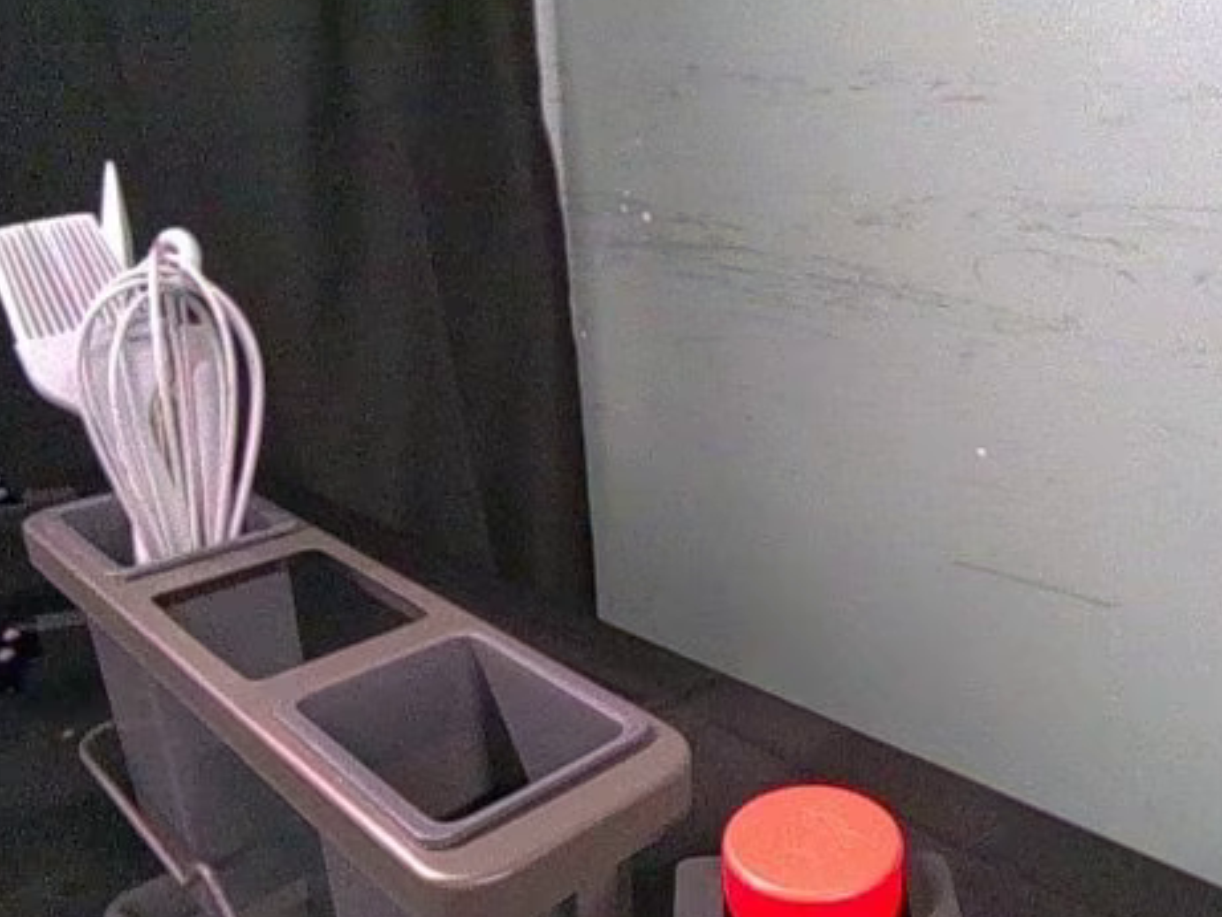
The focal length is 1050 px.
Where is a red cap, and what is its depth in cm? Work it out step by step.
Pixel: (815, 875)
Opposite edges: (724, 899), (907, 899)
Size in pixels = 907 − 724 = 183 px
Real size ≈ 2.4 cm
Distance from the camera = focal length × real size ÷ size in pixels = 1050 × 2.4 ÷ 183 = 13.8 cm
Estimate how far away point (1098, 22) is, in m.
0.612
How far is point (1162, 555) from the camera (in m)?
0.697
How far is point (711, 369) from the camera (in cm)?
89.6
